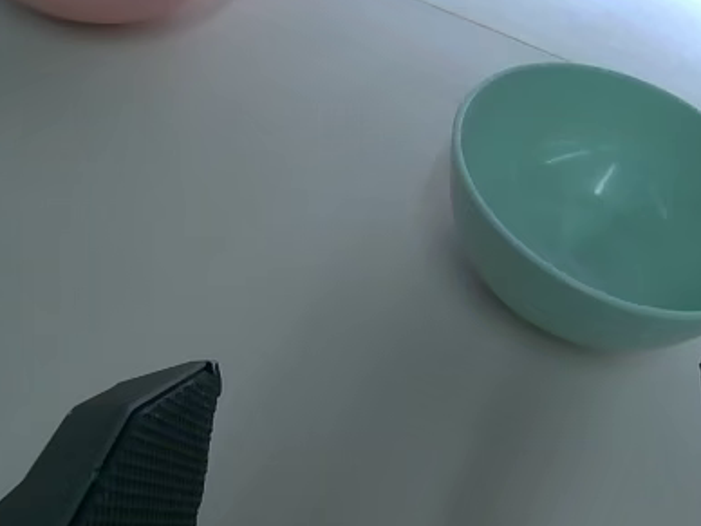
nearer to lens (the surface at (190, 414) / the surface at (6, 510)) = the surface at (6, 510)
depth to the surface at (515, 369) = 25.1 centimeters
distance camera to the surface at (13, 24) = 32.3 centimeters
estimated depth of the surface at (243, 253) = 26.5 centimeters
